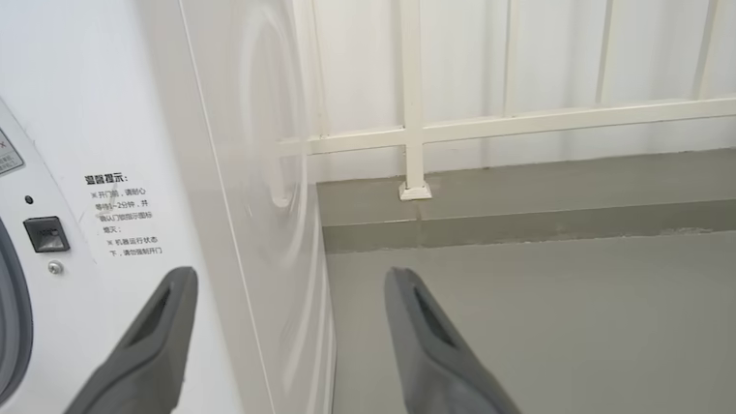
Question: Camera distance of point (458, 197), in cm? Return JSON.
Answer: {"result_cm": 123.9}

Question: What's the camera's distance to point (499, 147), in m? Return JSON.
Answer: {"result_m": 1.354}

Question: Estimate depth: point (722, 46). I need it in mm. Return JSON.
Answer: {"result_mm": 1169}

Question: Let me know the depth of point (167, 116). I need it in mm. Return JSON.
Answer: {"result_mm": 211}

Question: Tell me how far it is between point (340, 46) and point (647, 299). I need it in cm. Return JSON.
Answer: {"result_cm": 84.0}

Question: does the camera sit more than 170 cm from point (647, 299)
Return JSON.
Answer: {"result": false}

